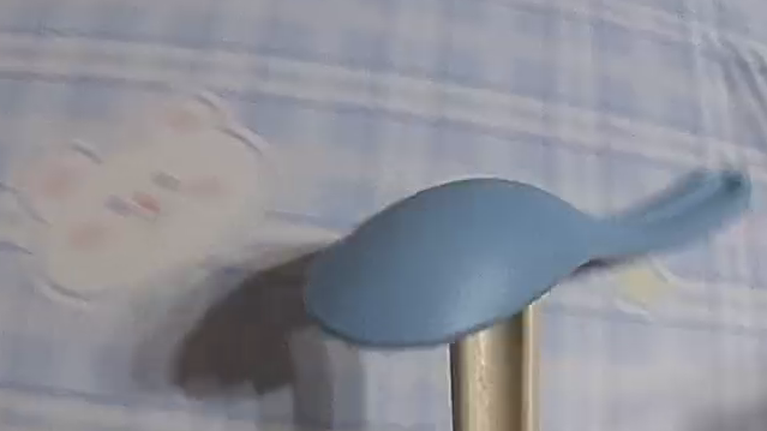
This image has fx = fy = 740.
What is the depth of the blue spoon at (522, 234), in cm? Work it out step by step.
Real span ≈ 2.4 cm
Opposite edges: (499, 178), (547, 294)
Span in pixels = √((547 - 499)² + (294 - 178)²) = 126 px
Distance from the camera = focal length × real span / span in pixels = 740 × 2.4 / 126 = 14.1 cm
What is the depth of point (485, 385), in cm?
12.6
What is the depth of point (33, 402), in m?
0.150
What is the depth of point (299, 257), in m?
0.181
